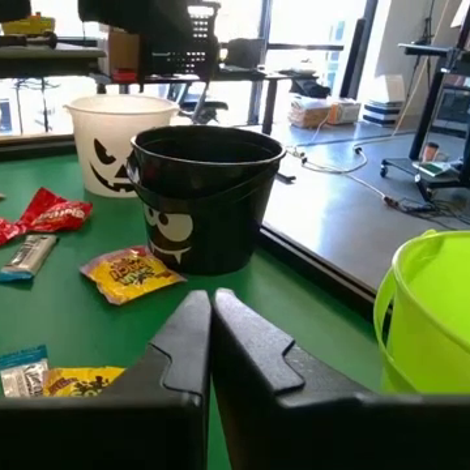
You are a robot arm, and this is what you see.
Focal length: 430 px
**Is the black bucket at (201,167) found to the left or right of the green bucket at (460,358) in this wrist-cam image?**
left

**To be placed on the black bucket at (201,167), does the green bucket at (460,358) have to go down or up in the frame?**
up

**Moving the green bucket at (460,358) so it sits at the black bucket at (201,167): farther from the camera, or closer to the camera?**
farther

**Is the black bucket at (201,167) wider than 80 mm across? (Y/N)**
Y

